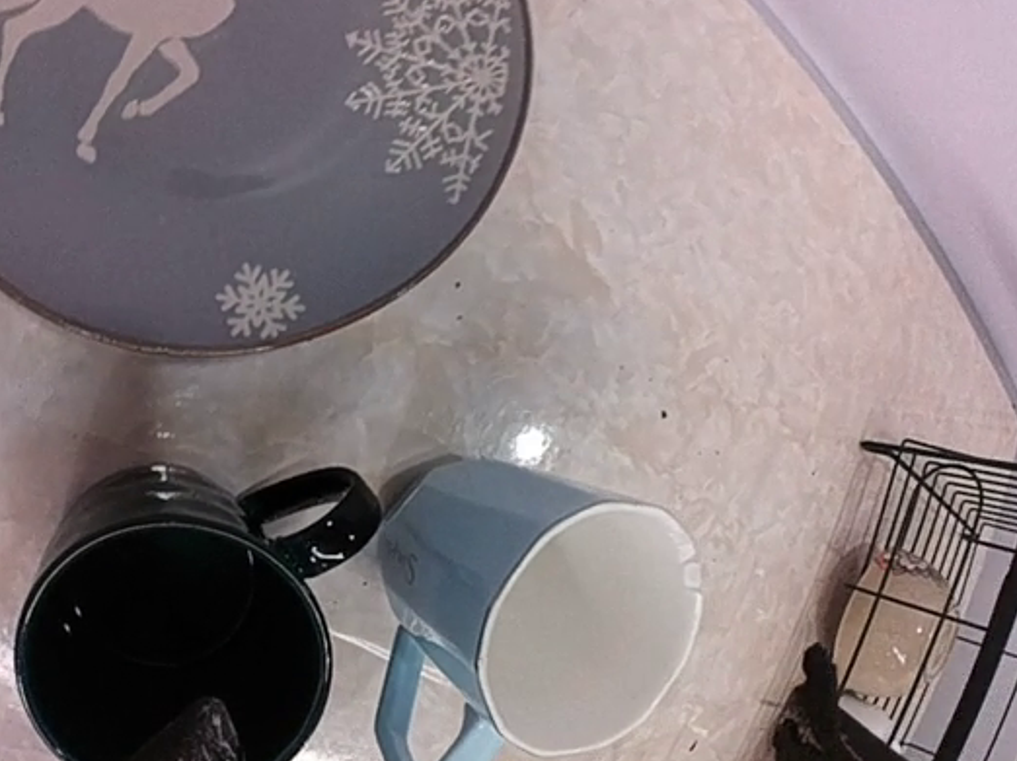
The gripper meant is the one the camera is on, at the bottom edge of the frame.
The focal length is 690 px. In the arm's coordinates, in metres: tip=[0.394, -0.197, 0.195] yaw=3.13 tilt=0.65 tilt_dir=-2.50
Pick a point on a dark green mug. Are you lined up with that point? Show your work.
Dark green mug: pixel (164, 606)
Where the gripper would land if lowered straight down: (304, 553)
Gap right in the image ~ -0.040 m
Gap up in the image ~ -0.035 m
Image right, in the arm's axes = (cos(yaw), sin(yaw)) = (cos(3.13), sin(3.13)) = (-1.000, 0.012)
Image up, in the arm's axes = (-sin(yaw), cos(yaw)) = (-0.012, -1.000)
Move = gap right * image right + gap up * image up = -0.040 * (-1.000, 0.012) + (-0.035) * (-0.012, -1.000) = (0.040, 0.035) m
Goal = tip + move = (0.394, -0.197) + (0.040, 0.035) = (0.434, -0.162) m
Length of the move = sqrt(0.040**2 + 0.035**2) = 0.053 m
Lined up (within 0.02 m)? 0.053 >= 0.02, so no
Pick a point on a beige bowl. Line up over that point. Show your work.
Beige bowl: pixel (891, 656)
Where the gripper would land if lowered straight down: (304, 553)
Gap right in the image ~ 0.372 m
Gap up in the image ~ -0.155 m
Image right, in the arm's axes = (cos(yaw), sin(yaw)) = (cos(3.13), sin(3.13)) = (-1.000, 0.012)
Image up, in the arm's axes = (-sin(yaw), cos(yaw)) = (-0.012, -1.000)
Move = gap right * image right + gap up * image up = 0.372 * (-1.000, 0.012) + (-0.155) * (-0.012, -1.000) = (-0.370, 0.159) m
Goal = tip + move = (0.394, -0.197) + (-0.370, 0.159) = (0.024, -0.038) m
Length of the move = sqrt((-0.370)**2 + 0.159**2) = 0.403 m
Lined up to begin with (within 0.02 m)? 0.403 >= 0.02, so no
